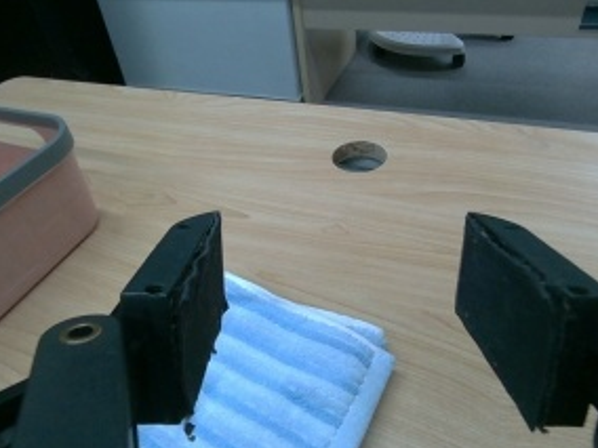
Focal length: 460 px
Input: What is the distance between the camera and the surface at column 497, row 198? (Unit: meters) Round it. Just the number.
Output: 0.35
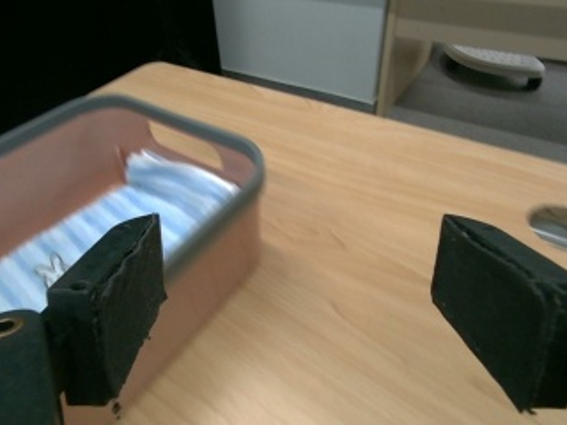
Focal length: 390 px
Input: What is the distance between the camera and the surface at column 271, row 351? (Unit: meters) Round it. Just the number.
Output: 0.24
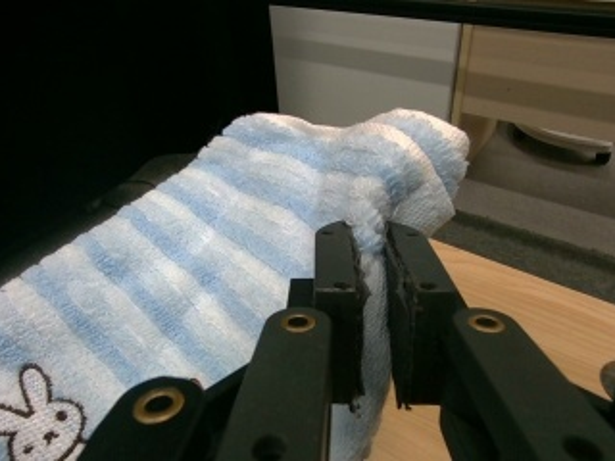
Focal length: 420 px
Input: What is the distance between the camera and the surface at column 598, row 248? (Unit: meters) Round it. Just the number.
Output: 1.23
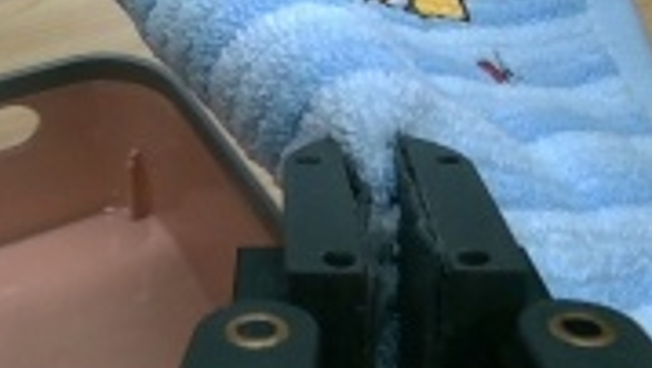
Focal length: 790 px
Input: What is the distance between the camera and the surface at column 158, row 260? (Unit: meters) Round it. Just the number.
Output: 0.36
